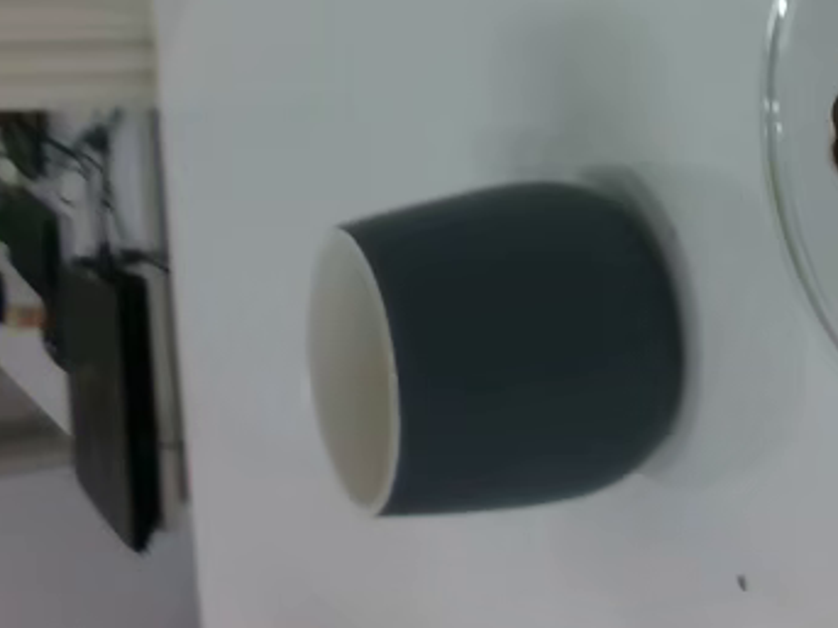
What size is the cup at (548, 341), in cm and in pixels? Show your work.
Actual size ≈ 11.0 cm
Edge pixels: (312, 375), (677, 323)
Size in pixels = √((677 − 312)² + (375 − 323)²) = 369 px
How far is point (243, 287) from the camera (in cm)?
83.2
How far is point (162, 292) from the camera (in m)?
1.393
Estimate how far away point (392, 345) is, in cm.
37.6
